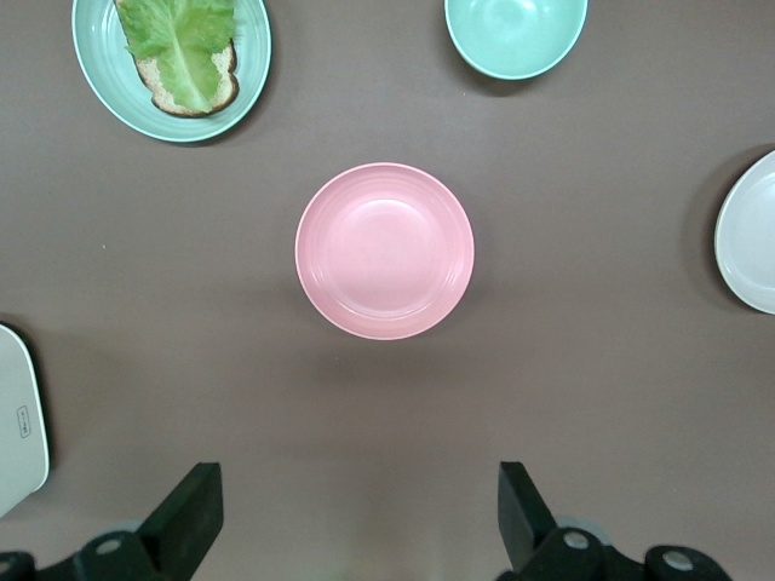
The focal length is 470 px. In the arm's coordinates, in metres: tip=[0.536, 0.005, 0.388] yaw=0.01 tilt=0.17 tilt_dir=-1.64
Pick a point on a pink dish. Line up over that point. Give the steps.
Pink dish: at (385, 251)
Where the gripper would land: (386, 264)
Error right in the image ≈ -0.001 m
Error up in the image ≈ 0.016 m
Image right, in the arm's axes = (cos(yaw), sin(yaw)) = (cos(0.01), sin(0.01)) = (1.000, 0.010)
Image up, in the arm's axes = (-sin(yaw), cos(yaw)) = (-0.010, 1.000)
Move = error right × image right + error up × image up = -0.001 × (1.000, 0.010) + 0.016 × (-0.010, 1.000) = (-0.001, 0.016) m
New position = tip + move = (0.536, 0.005) + (-0.001, 0.016) = (0.535, 0.021) m
Distance to move = √((-0.001)² + 0.016²) = 0.016 m
Already lined up (within 0.02 m)? 0.016 < 0.02, so yes
